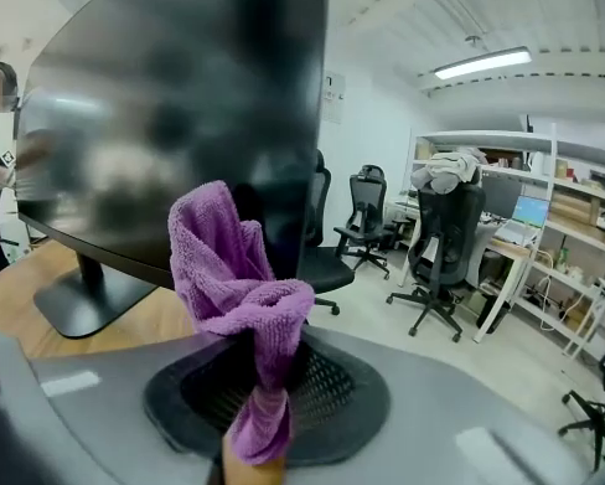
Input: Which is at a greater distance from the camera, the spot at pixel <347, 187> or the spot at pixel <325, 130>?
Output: The spot at pixel <347, 187>.
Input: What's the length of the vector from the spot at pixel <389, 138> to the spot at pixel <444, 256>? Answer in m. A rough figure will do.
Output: 2.0 metres.
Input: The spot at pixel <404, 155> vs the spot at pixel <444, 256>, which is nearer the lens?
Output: The spot at pixel <444, 256>.
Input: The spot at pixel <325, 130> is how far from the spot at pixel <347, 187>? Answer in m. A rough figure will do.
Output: 0.7 metres.
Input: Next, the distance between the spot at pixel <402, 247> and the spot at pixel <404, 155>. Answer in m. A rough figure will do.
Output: 1.4 metres.
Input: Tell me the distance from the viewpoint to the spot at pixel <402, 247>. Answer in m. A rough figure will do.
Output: 2.8 metres.
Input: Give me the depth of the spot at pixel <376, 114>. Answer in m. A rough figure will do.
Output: 2.1 metres.
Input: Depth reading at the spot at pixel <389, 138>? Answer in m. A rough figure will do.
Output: 2.3 metres.
